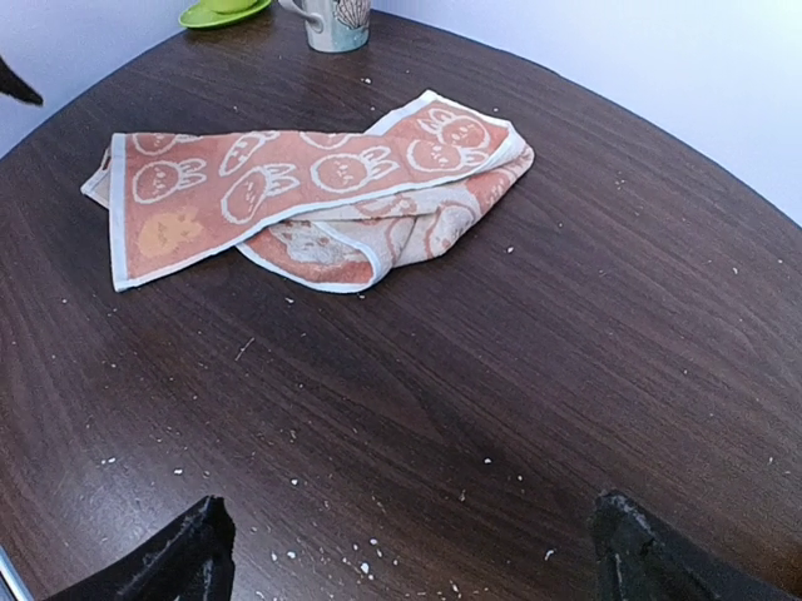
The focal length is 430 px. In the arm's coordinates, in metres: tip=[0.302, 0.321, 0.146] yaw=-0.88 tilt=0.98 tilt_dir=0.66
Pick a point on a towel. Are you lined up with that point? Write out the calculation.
Towel: pixel (327, 209)
Where the gripper would land if lowered vertically: (404, 533)
Offset right in the image ~ -0.051 m
Offset up in the image ~ 0.202 m
Image right, in the arm's axes = (cos(yaw), sin(yaw)) = (cos(-0.88), sin(-0.88)) = (0.637, -0.771)
Image up, in the arm's axes = (-sin(yaw), cos(yaw)) = (0.771, 0.637)
Move = offset right * image right + offset up * image up = -0.051 * (0.637, -0.771) + 0.202 * (0.771, 0.637) = (0.123, 0.168) m
New position = tip + move = (0.302, 0.321) + (0.123, 0.168) = (0.425, 0.489) m
Distance to move = sqrt(0.123**2 + 0.168**2) = 0.208 m
Lined up (within 0.02 m)? 0.208 >= 0.02, so no
